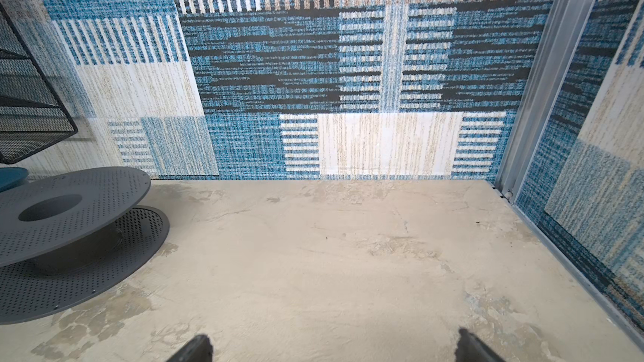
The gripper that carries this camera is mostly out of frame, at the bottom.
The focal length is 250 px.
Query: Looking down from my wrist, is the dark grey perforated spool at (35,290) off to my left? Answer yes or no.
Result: Yes
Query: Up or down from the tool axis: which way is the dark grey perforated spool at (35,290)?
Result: down
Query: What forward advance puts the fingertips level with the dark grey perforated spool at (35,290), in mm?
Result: 151
